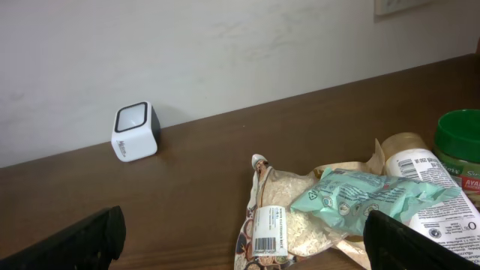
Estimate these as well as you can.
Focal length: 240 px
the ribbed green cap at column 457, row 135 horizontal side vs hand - Right
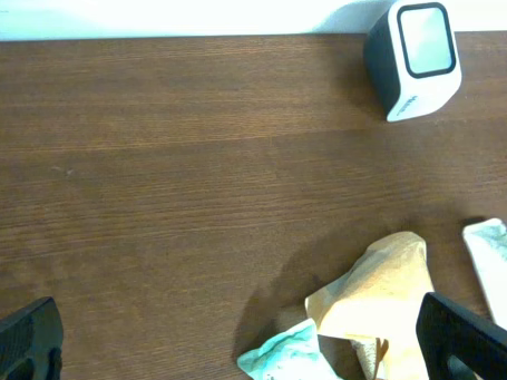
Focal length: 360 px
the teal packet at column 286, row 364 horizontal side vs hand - Right
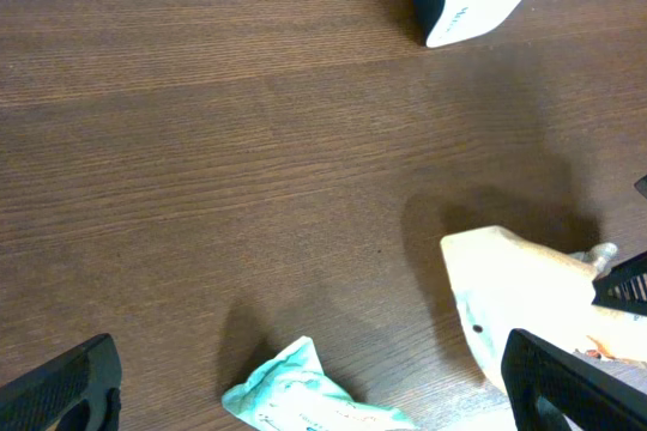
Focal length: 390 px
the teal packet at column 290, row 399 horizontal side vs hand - Left
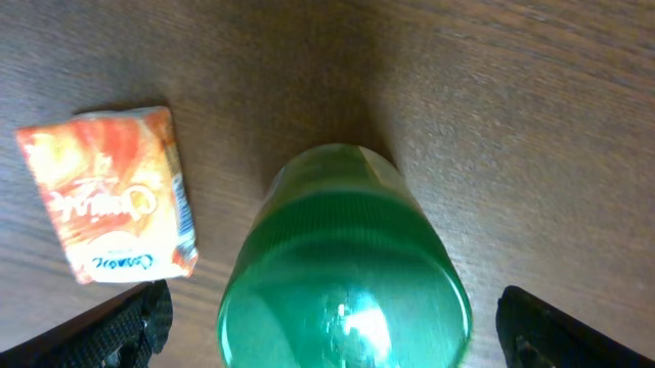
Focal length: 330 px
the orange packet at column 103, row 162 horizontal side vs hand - Left
